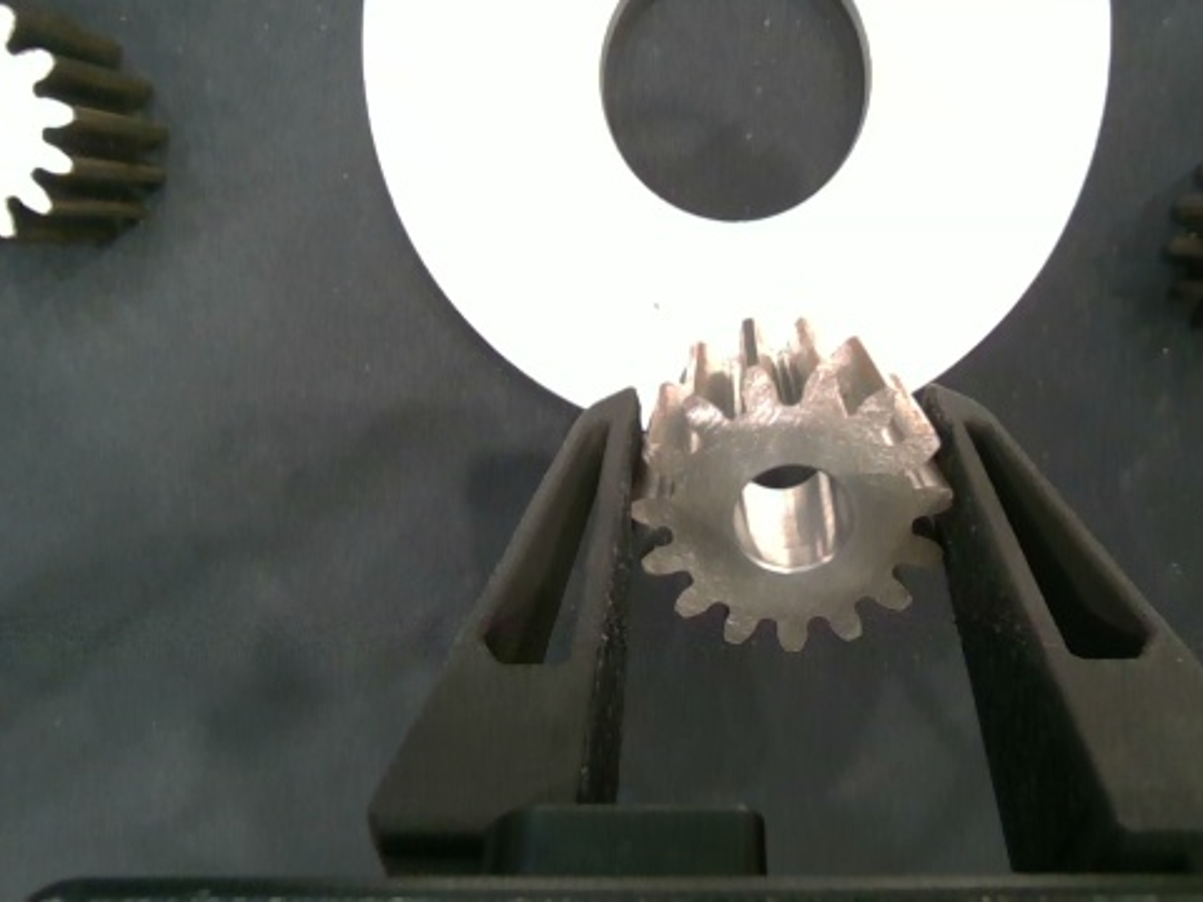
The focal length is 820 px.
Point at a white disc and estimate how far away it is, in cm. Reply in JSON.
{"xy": [595, 276], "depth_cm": 15.9}
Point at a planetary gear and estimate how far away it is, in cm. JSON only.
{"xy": [795, 514], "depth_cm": 11.6}
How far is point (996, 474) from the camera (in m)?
0.101
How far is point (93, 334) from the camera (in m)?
0.171
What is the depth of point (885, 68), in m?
0.148
